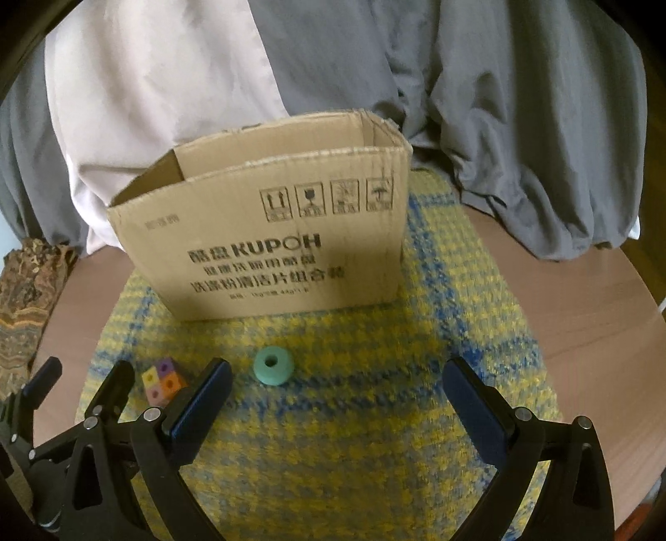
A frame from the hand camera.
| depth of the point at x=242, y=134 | 24 centimeters |
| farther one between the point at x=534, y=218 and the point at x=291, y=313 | the point at x=534, y=218 |
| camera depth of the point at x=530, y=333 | 20 centimeters |
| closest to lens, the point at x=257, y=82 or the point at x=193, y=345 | the point at x=193, y=345 |
